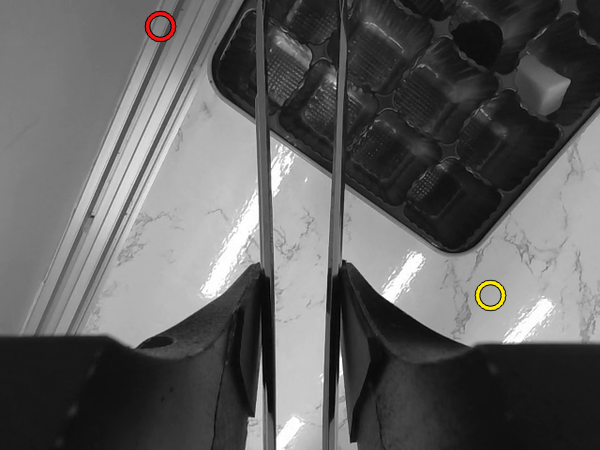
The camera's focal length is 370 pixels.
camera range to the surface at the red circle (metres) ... 0.277
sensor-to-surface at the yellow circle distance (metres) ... 0.274
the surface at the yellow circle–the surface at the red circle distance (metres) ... 0.322
